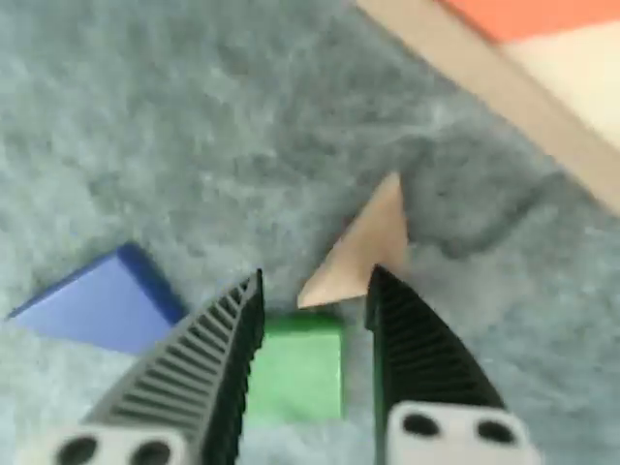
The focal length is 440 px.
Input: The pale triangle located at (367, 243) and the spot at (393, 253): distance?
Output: 0.9 cm
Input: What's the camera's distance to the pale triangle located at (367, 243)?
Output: 12.2 cm
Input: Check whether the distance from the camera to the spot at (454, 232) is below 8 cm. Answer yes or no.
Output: no
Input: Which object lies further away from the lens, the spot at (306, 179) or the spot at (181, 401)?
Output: the spot at (306, 179)
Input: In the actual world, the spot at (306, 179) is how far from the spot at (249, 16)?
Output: 4.2 cm
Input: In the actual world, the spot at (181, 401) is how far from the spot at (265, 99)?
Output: 7.3 cm
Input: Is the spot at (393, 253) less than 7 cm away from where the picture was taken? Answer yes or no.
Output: no
